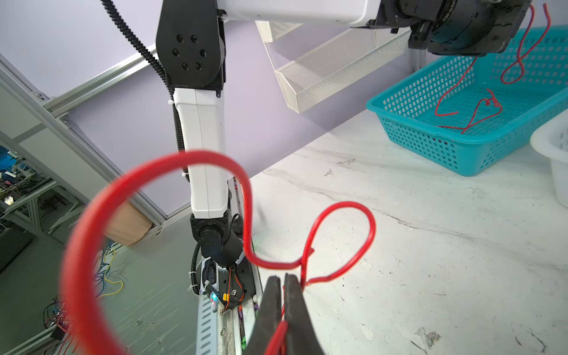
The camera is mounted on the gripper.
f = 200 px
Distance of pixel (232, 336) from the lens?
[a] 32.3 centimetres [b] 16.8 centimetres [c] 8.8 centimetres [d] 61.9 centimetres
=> [a] 32.3 centimetres
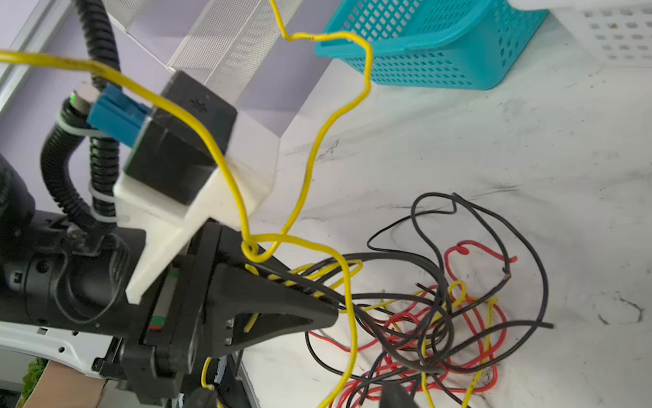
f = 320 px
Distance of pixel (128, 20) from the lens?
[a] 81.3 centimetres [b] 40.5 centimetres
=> [b] 40.5 centimetres
